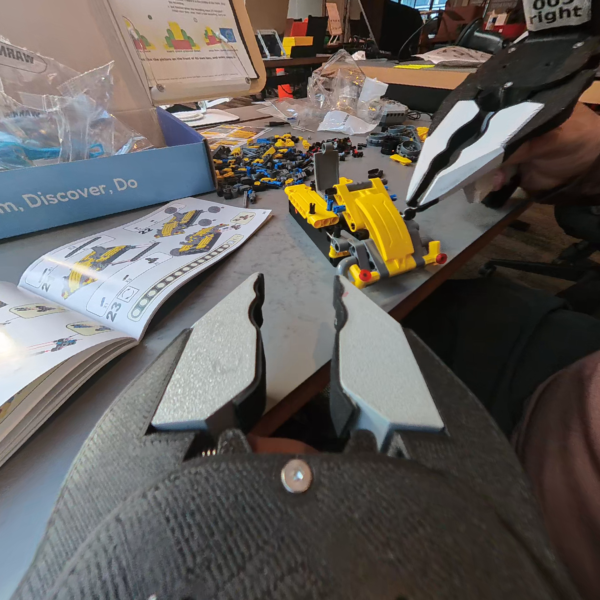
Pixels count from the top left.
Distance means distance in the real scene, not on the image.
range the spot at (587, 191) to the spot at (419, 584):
37.6 centimeters
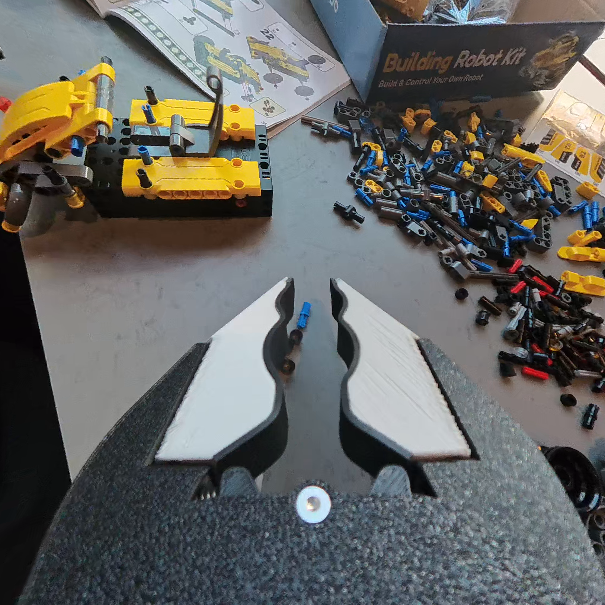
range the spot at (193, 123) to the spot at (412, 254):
16.3 centimeters
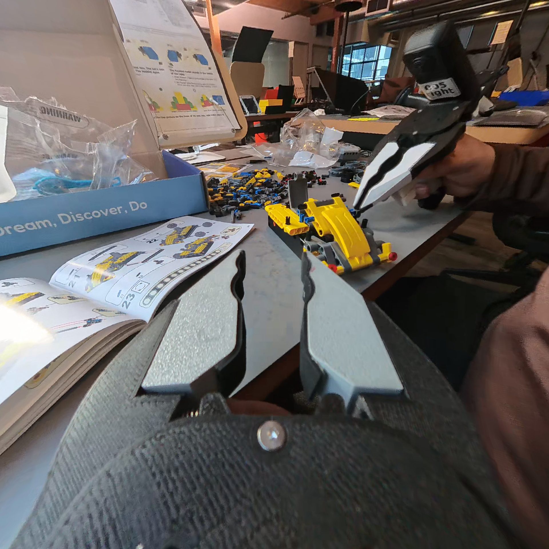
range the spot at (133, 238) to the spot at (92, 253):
5.1 centimeters
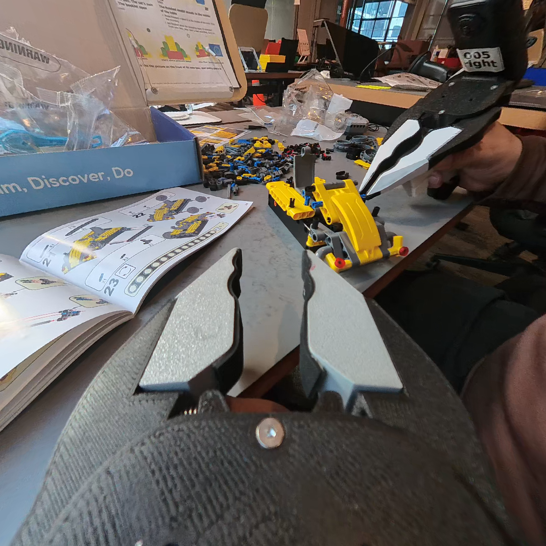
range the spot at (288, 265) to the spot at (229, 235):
7.3 centimeters
